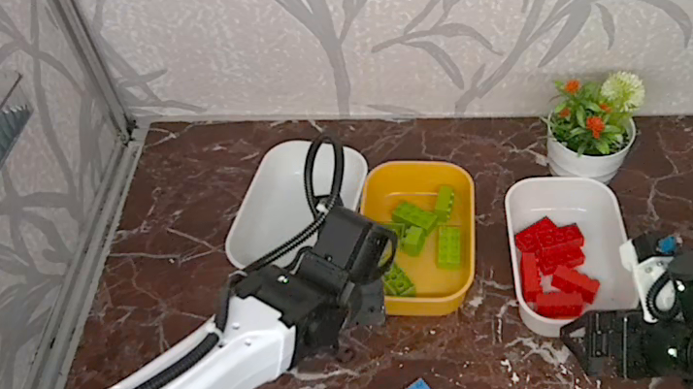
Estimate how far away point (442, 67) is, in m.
1.197
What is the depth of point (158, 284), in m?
1.032
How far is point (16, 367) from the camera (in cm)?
97.4
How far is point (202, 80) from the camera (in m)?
1.207
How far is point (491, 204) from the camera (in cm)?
111.7
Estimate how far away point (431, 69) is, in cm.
119.8
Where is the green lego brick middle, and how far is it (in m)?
(450, 254), 1.033 m
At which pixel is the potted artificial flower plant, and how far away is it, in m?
(590, 129), 1.017 m
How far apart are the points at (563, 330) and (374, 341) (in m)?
0.305
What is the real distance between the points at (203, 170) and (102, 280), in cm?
23.4
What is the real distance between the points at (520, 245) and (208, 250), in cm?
46.4
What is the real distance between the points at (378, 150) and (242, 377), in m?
0.684
